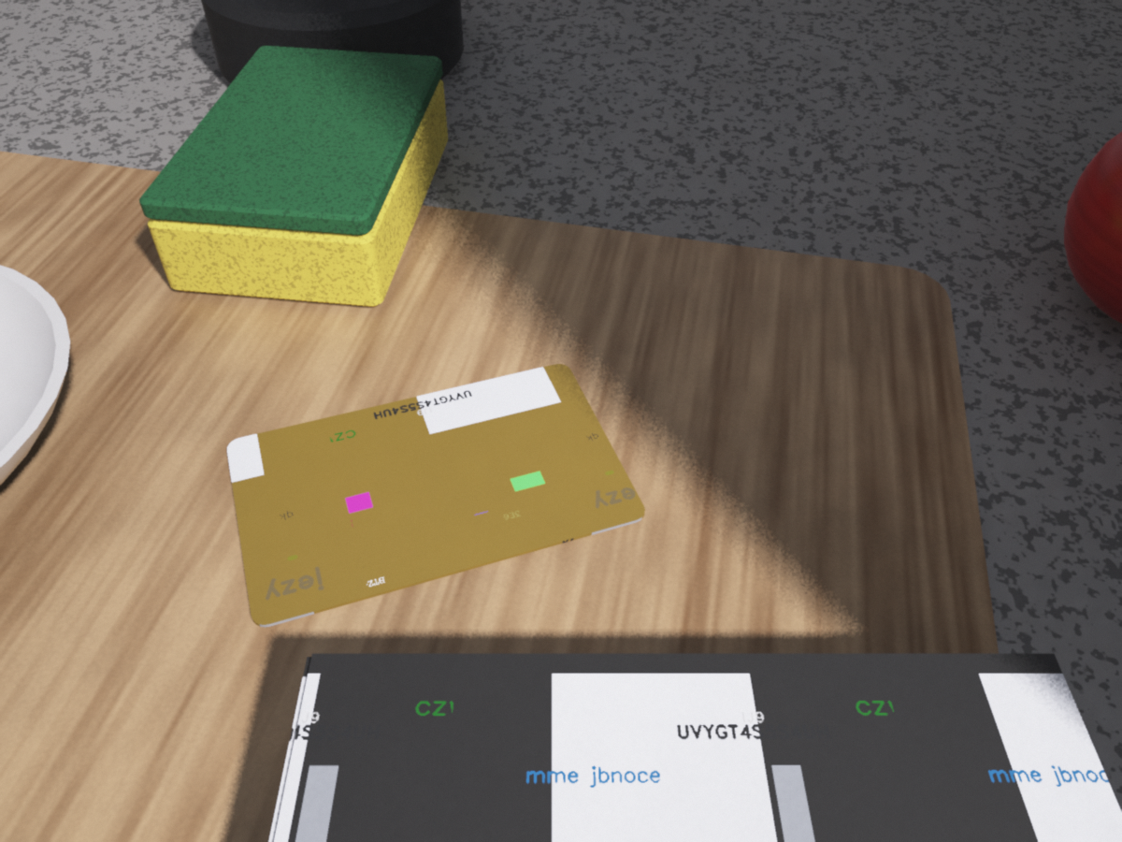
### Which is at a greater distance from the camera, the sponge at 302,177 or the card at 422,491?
sponge

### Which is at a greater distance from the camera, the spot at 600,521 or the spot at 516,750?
spot at 600,521

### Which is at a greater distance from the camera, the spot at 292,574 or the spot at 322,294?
spot at 322,294

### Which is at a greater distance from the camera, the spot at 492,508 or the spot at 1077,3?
spot at 1077,3

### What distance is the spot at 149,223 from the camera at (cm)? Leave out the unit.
24.3

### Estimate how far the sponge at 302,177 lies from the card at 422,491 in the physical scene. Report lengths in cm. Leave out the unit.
9.6

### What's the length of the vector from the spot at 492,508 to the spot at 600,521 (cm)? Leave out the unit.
2.4

